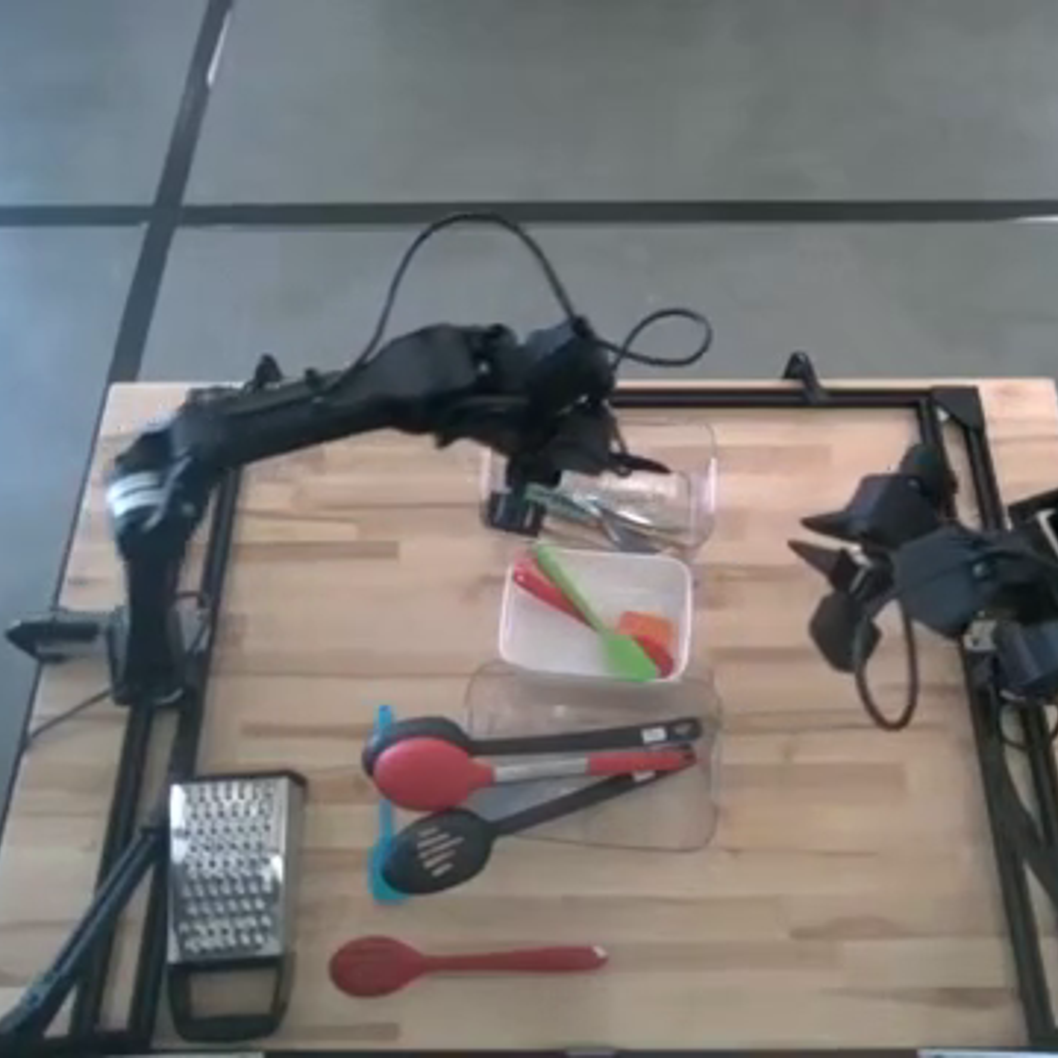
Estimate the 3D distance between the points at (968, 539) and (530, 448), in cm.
36.6
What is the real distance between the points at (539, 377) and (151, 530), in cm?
31.3
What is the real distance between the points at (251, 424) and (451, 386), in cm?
14.7
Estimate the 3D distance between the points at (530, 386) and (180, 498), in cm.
27.6
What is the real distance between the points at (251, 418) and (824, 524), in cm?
45.9
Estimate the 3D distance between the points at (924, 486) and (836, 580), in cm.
10.0
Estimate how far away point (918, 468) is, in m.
0.723
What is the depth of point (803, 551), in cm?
76.6
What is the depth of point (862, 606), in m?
0.689
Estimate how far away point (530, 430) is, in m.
0.797
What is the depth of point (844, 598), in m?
0.690
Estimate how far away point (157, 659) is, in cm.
90.3
